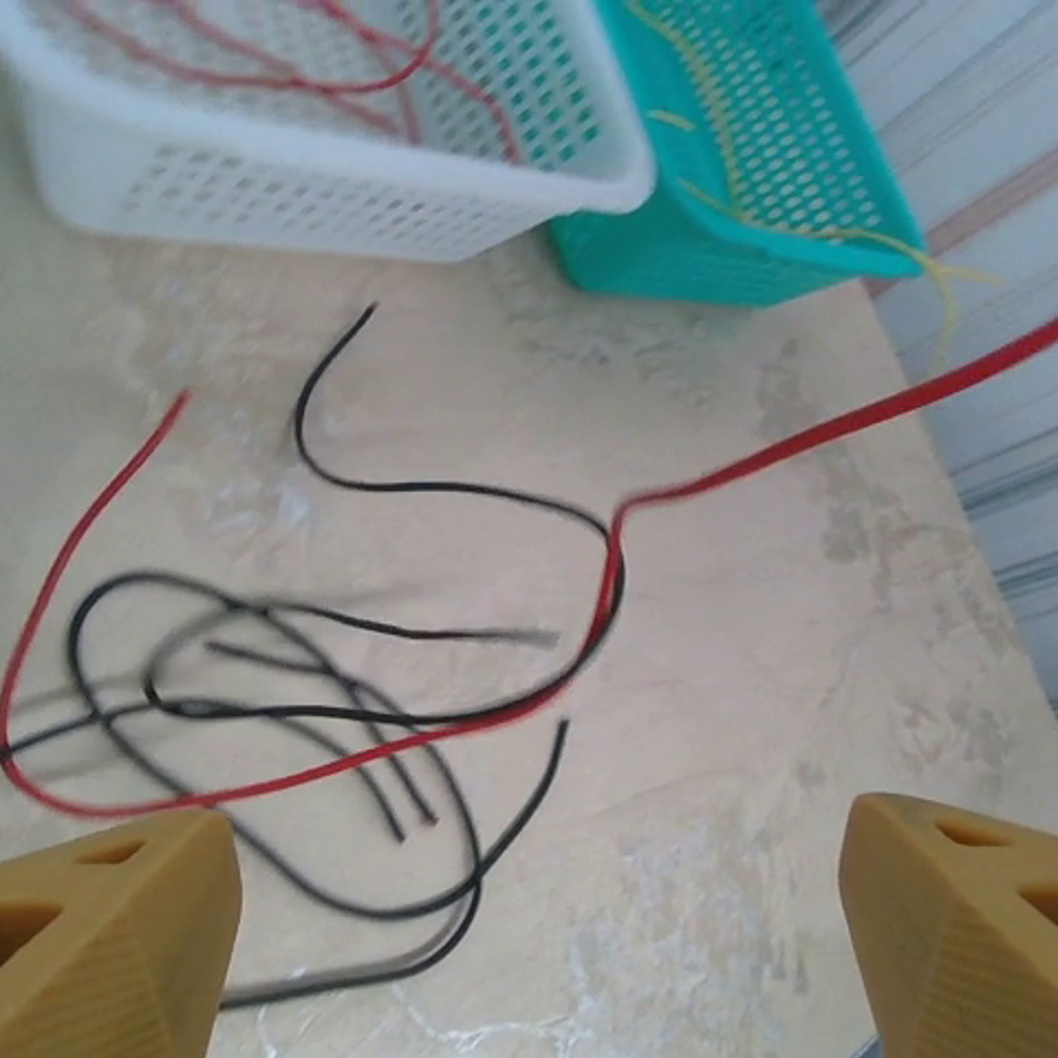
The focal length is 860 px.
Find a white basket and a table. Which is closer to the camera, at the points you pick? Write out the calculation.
White basket: at (336, 199), depth ≈ 31.7 cm
Table: at (799, 728), depth ≈ 46.9 cm
Depths: 31.7 < 46.9
Closer: white basket
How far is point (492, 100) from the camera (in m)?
0.425
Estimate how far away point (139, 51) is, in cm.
36.1
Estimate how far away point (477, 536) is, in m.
0.384
